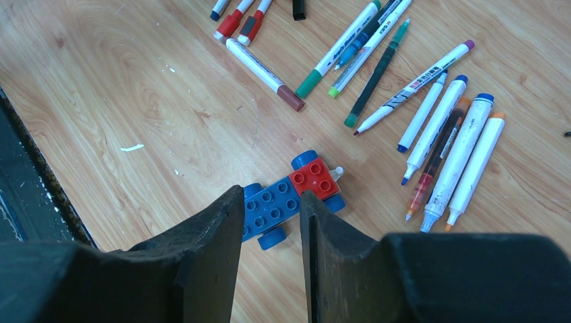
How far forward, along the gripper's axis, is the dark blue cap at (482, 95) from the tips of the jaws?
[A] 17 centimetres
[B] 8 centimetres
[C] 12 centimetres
[C]

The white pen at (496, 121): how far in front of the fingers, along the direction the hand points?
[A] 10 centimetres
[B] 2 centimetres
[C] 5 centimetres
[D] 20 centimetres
[A]

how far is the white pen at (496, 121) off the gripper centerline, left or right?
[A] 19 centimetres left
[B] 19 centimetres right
[B]

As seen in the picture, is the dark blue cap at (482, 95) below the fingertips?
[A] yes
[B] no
[B]

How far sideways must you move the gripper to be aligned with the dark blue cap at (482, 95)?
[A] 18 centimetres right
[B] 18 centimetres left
[A]

